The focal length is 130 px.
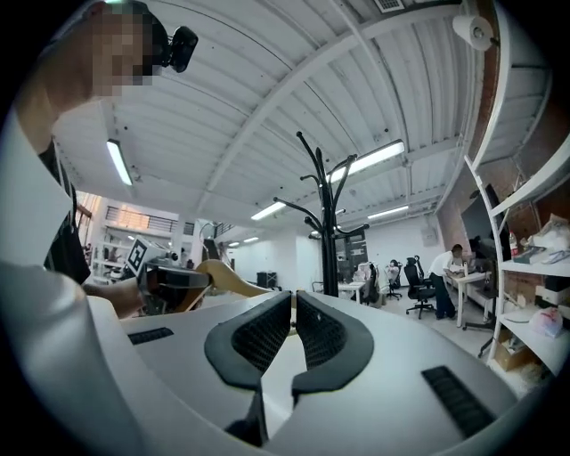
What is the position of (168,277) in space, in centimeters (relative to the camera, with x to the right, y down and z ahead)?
(-17.2, 7.4, 14.9)

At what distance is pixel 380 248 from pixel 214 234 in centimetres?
690.5

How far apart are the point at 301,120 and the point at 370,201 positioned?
10.398 feet

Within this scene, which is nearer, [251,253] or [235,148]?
[235,148]

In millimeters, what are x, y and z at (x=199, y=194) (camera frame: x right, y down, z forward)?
(-2213, -785, 2956)

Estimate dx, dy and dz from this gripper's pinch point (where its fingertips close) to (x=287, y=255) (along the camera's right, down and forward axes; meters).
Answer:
(-0.011, 1.003, 4.679)

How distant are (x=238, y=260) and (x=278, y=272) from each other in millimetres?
2342

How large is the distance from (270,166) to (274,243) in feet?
11.211

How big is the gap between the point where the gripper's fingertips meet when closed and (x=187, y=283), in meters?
0.152

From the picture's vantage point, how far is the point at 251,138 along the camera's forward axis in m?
1.625

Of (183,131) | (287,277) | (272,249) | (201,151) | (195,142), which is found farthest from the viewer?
(272,249)

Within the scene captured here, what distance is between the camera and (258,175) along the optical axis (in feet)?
8.031

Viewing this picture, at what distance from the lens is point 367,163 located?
1.548 metres

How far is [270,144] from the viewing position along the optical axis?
176.4 centimetres

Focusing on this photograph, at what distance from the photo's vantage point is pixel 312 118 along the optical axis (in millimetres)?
1367

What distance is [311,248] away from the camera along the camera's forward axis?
5.021 m

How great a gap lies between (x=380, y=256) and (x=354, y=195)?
3.000 meters

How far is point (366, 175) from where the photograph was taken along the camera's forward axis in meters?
2.213

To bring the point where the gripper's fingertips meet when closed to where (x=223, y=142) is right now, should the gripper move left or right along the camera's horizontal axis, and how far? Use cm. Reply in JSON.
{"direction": "left", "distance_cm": 90.7}

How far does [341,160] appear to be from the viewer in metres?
2.066

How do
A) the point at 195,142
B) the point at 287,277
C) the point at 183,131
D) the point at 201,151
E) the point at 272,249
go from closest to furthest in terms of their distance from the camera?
the point at 183,131 → the point at 195,142 → the point at 201,151 → the point at 287,277 → the point at 272,249

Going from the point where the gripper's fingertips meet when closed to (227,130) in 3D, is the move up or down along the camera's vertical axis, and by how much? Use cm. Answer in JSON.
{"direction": "up", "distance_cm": 131.0}

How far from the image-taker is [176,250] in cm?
301.7

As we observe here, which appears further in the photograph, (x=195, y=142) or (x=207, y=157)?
(x=207, y=157)

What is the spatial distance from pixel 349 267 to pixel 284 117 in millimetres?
3336

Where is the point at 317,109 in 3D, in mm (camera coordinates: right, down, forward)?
(342, -1345, 1237)
